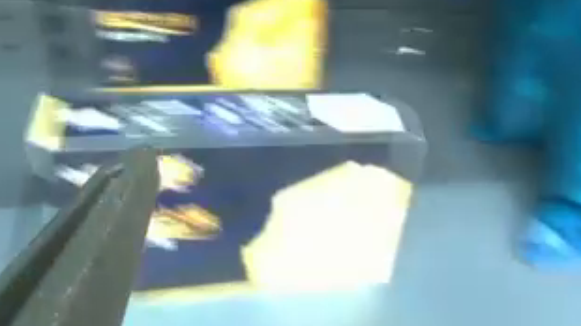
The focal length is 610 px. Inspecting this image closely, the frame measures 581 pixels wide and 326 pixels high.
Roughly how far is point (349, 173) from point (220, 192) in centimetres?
6.4

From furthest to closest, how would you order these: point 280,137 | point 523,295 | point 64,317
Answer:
point 523,295, point 280,137, point 64,317

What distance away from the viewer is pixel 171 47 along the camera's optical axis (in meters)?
0.449

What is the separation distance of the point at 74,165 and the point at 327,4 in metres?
0.299

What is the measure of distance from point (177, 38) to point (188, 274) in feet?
0.620

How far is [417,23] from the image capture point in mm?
525

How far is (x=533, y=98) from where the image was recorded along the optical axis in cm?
43.6

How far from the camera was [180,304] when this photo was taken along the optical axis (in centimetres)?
33.6

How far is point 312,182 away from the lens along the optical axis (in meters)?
0.302

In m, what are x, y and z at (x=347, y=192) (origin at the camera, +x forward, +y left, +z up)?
(0.308, -0.030, -0.015)

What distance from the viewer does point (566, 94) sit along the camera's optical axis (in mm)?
377

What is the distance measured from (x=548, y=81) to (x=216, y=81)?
0.788ft

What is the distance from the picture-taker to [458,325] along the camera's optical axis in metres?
0.332

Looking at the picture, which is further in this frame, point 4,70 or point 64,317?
point 4,70

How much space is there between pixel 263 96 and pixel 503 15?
0.803 ft

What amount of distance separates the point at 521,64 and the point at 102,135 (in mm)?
307

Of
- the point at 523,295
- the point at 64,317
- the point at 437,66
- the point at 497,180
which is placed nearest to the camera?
the point at 64,317

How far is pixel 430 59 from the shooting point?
1.791ft

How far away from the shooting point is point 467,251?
376mm

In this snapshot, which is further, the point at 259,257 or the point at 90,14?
the point at 90,14

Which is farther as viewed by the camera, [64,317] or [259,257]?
[259,257]

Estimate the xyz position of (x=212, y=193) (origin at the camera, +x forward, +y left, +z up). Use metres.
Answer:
(0.297, 0.036, -0.015)

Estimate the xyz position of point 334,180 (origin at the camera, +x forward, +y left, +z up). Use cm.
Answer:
(30.3, -2.3, -0.9)
